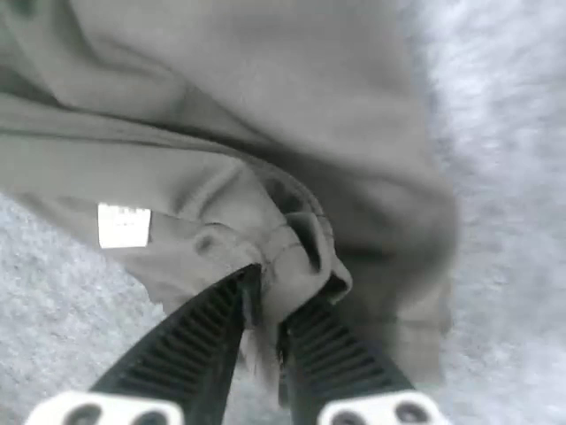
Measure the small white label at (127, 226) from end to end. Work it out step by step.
Real size ≈ 2.0 cm
Edges: (98, 226), (149, 226)
Size in the image = 149 − 98 = 51 px
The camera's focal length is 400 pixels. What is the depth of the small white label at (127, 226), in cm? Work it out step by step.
Depth = focal length × real size ÷ size in the image = 400 × 2.0 ÷ 51 = 15.7 cm
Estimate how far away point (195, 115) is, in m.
0.14
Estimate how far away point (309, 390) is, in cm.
8.4
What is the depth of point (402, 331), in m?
0.17
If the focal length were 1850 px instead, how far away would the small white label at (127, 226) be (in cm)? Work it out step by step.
Depth = focal length × real size ÷ size in the image = 1850 × 2.0 ÷ 51 = 72.5 cm
